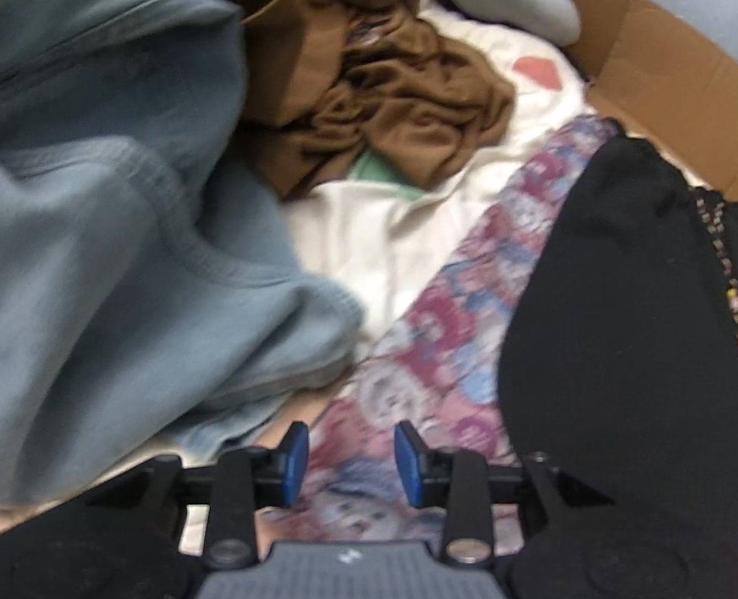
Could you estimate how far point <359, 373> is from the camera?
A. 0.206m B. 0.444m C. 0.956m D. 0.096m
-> A
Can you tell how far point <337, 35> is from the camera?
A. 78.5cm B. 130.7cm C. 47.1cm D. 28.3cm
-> D
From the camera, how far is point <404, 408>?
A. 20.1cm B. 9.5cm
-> A
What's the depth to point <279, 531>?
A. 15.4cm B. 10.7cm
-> A
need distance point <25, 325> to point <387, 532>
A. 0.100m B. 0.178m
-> B
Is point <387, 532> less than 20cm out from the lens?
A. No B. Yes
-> B
